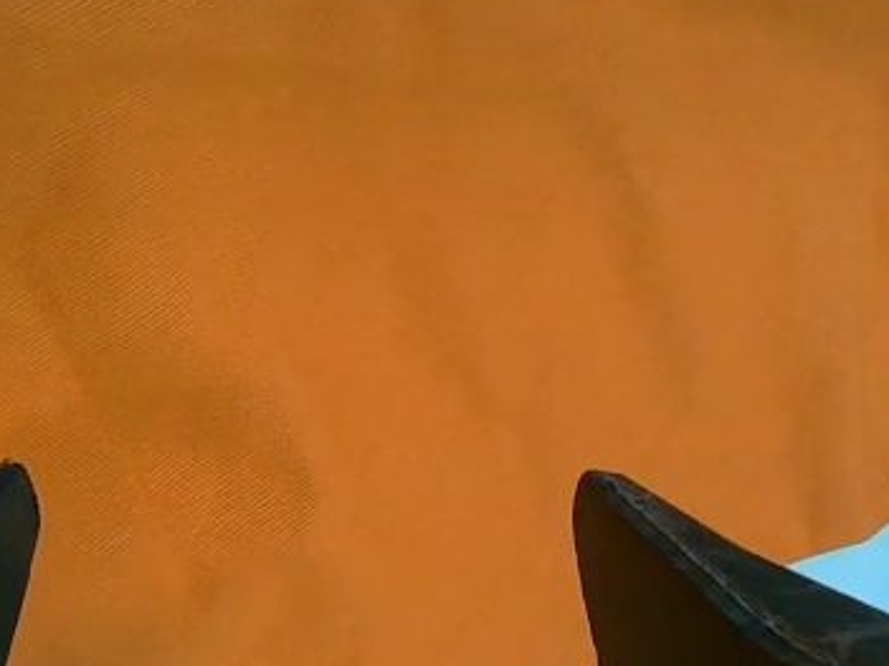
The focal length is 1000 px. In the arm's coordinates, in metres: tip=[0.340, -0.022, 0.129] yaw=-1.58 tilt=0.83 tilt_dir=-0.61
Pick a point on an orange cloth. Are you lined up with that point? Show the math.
Orange cloth: pixel (616, 117)
Going straight down, the gripper lands at: (86, 365)
Error right in the picture: about 0.170 m
Error up in the picture: about 0.059 m
Picture right, in the arm's axes = (cos(yaw), sin(yaw)) = (cos(-1.58), sin(-1.58)) = (-0.009, -1.000)
Picture up, in the arm's axes = (-sin(yaw), cos(yaw)) = (1.000, -0.009)
Move = error right * picture right + error up * picture up = 0.170 * (-0.009, -1.000) + 0.059 * (1.000, -0.009) = (0.057, -0.171) m
Goal = tip + move = (0.340, -0.022) + (0.057, -0.171) = (0.397, -0.193) m
Length of the move = sqrt(0.057^2 + (-0.171)^2) = 0.180 m
Lined up (within 0.02 m)? 0.180 >= 0.02, so no
